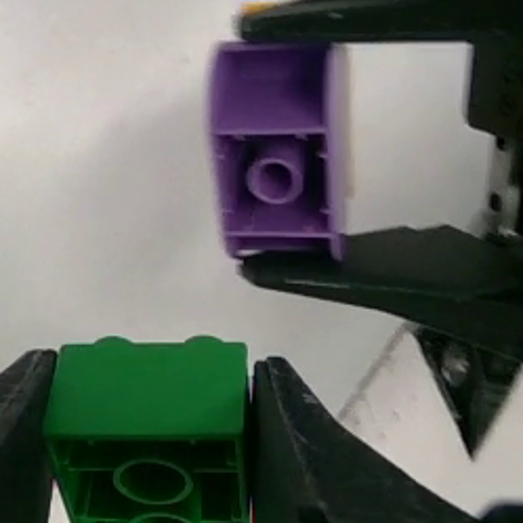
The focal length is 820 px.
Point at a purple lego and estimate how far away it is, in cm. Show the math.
Pixel: (280, 93)
Edge pixels: (215, 150), (343, 150)
Size in pixels = 343 - 215 = 128 px
Real size ~ 3.3 cm
Distance from the camera = focal length * real size / size in pixels = 820 * 3.3 / 128 = 21.1 cm
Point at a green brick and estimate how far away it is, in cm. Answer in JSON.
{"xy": [145, 419], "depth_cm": 12.6}
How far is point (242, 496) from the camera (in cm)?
13.6
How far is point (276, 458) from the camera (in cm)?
9.6
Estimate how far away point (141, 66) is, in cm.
37.5
